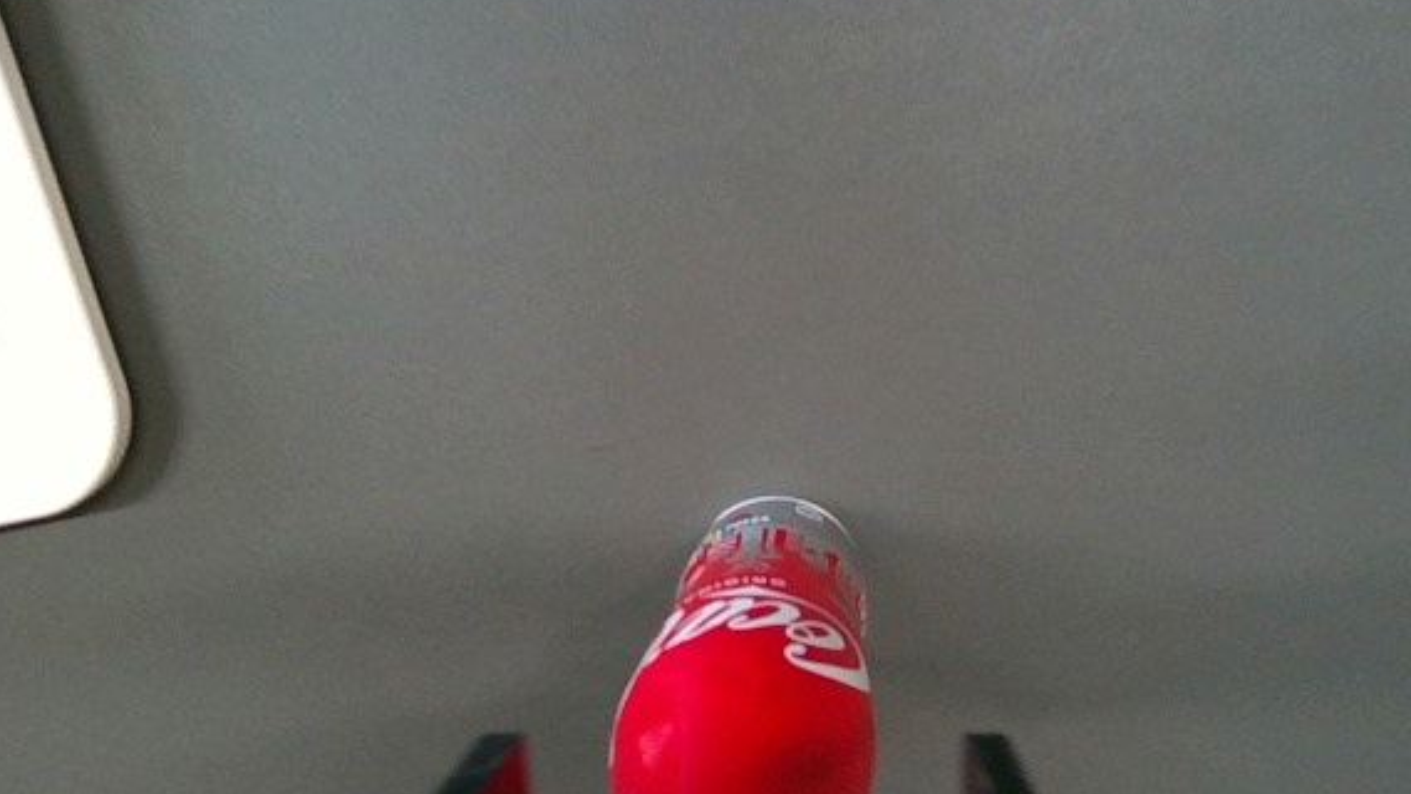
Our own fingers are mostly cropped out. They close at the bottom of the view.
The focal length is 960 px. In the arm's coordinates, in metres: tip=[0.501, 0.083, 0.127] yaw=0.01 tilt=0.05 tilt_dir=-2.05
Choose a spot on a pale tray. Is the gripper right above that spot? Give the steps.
Pale tray: pixel (35, 343)
Spot straight below the gripper: (732, 769)
Error right in the picture ≈ -0.214 m
Error up in the picture ≈ 0.064 m
Picture right, in the arm's axes = (cos(yaw), sin(yaw)) = (cos(0.01), sin(0.01)) = (1.000, 0.010)
Picture up, in the arm's axes = (-sin(yaw), cos(yaw)) = (-0.010, 1.000)
Move = error right · picture right + error up · picture up = -0.214 · (1.000, 0.010) + 0.064 · (-0.010, 1.000) = (-0.215, 0.062) m
Goal = tip + move = (0.501, 0.083) + (-0.215, 0.062) = (0.286, 0.145) m
Distance to move = √((-0.215)² + 0.062²) = 0.224 m
Lined up (within 0.02 m)? 0.224 ≥ 0.02, so no
